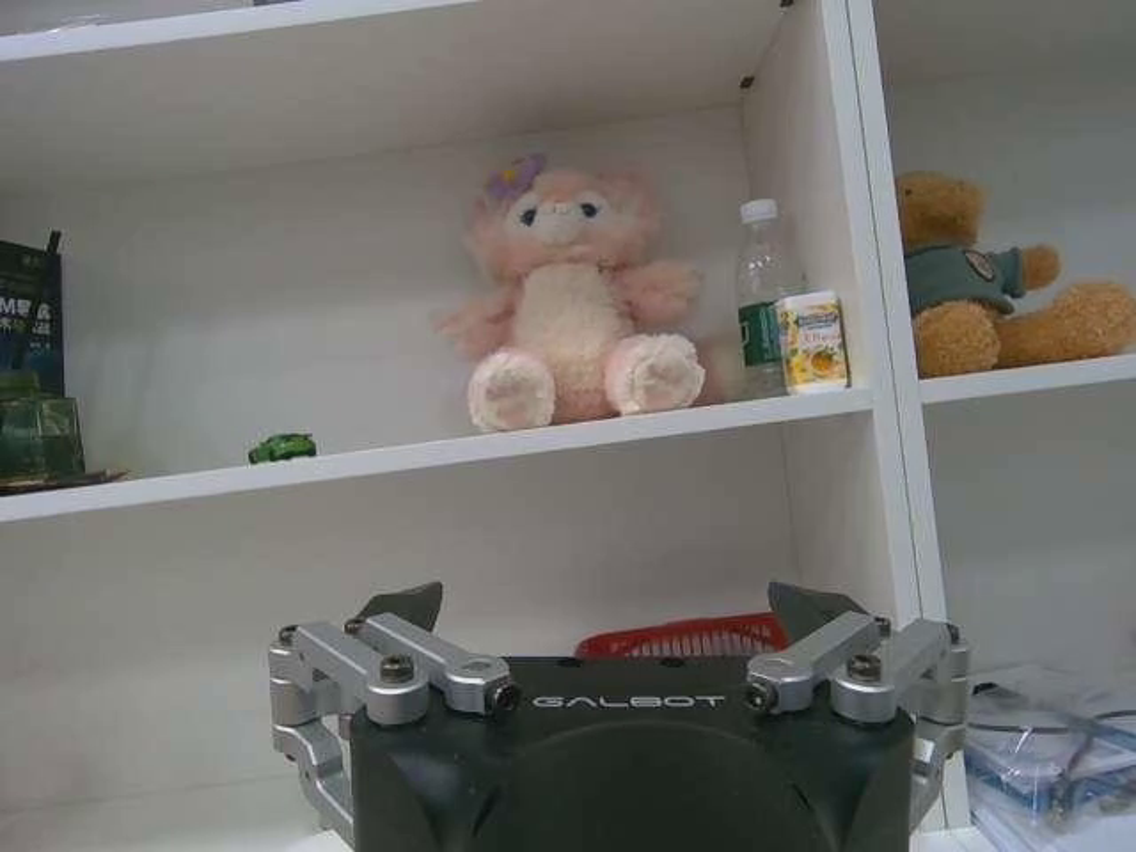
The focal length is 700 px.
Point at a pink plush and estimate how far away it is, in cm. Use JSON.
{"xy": [561, 347], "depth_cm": 61.7}
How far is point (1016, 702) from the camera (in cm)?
64.9
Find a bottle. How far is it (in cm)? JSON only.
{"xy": [771, 276], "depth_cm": 62.1}
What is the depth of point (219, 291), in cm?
76.3
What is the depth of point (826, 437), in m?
0.637
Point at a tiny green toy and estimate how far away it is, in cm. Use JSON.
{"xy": [290, 444], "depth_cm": 61.3}
